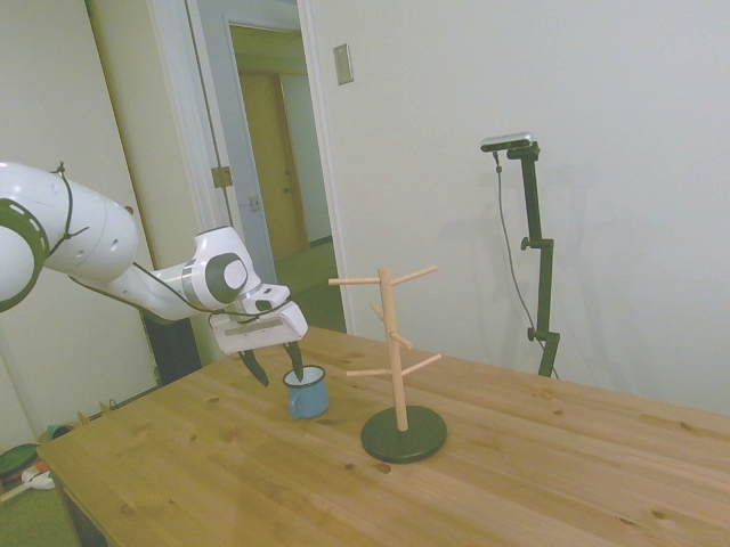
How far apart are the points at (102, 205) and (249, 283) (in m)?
0.33
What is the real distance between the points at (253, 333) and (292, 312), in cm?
10.1
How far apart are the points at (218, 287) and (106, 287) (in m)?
0.16
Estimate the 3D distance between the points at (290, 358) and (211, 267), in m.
0.26
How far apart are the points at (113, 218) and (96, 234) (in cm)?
3.0
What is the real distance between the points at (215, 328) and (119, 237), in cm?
39.3
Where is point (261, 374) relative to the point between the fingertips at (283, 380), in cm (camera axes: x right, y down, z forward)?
-4.6, -1.2, 0.1
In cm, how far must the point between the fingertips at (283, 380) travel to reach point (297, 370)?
5.5
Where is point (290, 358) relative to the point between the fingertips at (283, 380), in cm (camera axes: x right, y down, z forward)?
2.1, -5.4, -4.2
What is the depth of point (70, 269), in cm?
54.4
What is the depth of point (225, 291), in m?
0.76
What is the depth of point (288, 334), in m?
0.88
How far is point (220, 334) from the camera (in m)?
0.92
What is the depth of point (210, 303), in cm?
75.9
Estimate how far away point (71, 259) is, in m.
0.53
